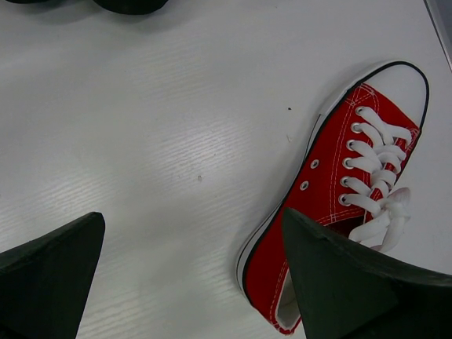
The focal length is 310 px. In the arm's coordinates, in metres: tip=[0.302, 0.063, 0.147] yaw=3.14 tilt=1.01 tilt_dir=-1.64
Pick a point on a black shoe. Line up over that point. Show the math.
Black shoe: at (130, 1)
Where the gripper would land: (181, 218)
Gap right in the image ≈ -0.040 m
Gap up in the image ≈ 0.160 m
Image right, in the arm's axes = (cos(yaw), sin(yaw)) = (cos(3.14), sin(3.14)) = (-1.000, 0.002)
Image up, in the arm's axes = (-sin(yaw), cos(yaw)) = (-0.002, -1.000)
Move = gap right × image right + gap up × image up = -0.040 × (-1.000, 0.002) + 0.160 × (-0.002, -1.000) = (0.040, -0.160) m
Goal = tip + move = (0.302, 0.063) + (0.040, -0.160) = (0.342, -0.097) m
Length of the move = √(0.040² + (-0.160)²) = 0.165 m
Lined up to begin with (within 0.02 m)? 0.165 ≥ 0.02, so no
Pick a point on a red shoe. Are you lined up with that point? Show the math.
Red shoe: at (366, 134)
Where the gripper would land: (181, 218)
Gap right in the image ≈ 0.142 m
Gap up in the image ≈ 0.063 m
Image right, in the arm's axes = (cos(yaw), sin(yaw)) = (cos(3.14), sin(3.14)) = (-1.000, 0.002)
Image up, in the arm's axes = (-sin(yaw), cos(yaw)) = (-0.002, -1.000)
Move = gap right × image right + gap up × image up = 0.142 × (-1.000, 0.002) + 0.063 × (-0.002, -1.000) = (-0.142, -0.063) m
Goal = tip + move = (0.302, 0.063) + (-0.142, -0.063) = (0.160, 0.000) m
Length of the move = √((-0.142)² + (-0.063)²) = 0.155 m
Lined up (within 0.02 m)? 0.155 ≥ 0.02, so no
